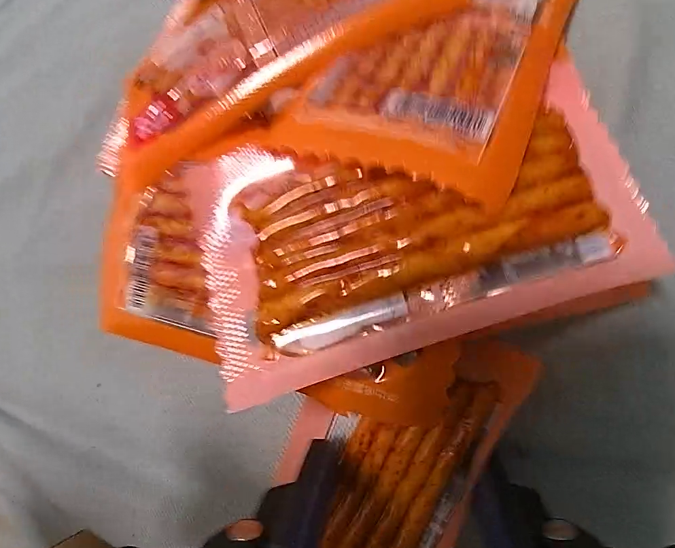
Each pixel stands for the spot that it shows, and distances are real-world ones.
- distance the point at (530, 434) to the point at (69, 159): 26.3 cm.
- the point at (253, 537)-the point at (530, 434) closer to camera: The point at (253, 537).
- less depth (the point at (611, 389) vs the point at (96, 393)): The point at (611, 389).
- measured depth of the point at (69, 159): 20.6 cm.
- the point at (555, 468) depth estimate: 10.7 cm.
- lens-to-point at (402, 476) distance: 10.0 cm.
